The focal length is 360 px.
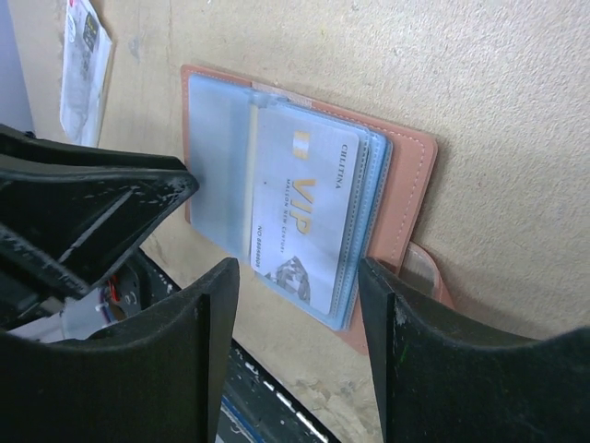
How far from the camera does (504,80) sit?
0.108m

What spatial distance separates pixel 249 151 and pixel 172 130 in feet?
0.328

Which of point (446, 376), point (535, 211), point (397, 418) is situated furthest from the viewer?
point (535, 211)

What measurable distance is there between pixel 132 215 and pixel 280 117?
0.325 ft

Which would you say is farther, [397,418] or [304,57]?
[304,57]

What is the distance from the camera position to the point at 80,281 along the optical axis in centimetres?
18.1

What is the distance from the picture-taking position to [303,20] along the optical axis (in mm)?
151

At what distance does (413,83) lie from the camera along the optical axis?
0.127 metres

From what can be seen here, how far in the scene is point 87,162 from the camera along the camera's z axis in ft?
0.648

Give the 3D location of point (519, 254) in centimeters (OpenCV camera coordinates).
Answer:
(7.2, 0.9, 11.8)

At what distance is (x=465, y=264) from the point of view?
0.131 metres

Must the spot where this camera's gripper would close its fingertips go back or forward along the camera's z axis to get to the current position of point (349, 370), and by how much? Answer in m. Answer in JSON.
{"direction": "forward", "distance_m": 0.041}

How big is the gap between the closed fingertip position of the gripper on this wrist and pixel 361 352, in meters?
0.063

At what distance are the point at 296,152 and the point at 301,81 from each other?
0.111ft

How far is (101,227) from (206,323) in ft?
0.395

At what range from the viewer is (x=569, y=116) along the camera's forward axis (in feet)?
0.327

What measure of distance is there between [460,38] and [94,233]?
0.600 feet

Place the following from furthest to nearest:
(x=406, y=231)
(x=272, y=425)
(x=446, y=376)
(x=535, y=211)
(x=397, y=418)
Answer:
(x=272, y=425), (x=406, y=231), (x=535, y=211), (x=397, y=418), (x=446, y=376)

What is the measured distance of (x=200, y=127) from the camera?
0.203m

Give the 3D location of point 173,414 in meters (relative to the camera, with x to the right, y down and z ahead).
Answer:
(-0.026, 0.039, 0.074)

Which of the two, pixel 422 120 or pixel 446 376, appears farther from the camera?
pixel 422 120

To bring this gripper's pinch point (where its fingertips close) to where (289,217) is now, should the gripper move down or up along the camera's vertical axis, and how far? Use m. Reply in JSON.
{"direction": "up", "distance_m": 0.020}

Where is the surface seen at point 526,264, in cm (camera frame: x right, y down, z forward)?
(7.4, 1.2, 11.7)

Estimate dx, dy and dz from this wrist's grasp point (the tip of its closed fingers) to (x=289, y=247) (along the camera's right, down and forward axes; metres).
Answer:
(-0.004, -0.006, 0.024)

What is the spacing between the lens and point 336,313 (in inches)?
6.62

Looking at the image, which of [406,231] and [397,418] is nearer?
[397,418]

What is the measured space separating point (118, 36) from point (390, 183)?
0.812 ft
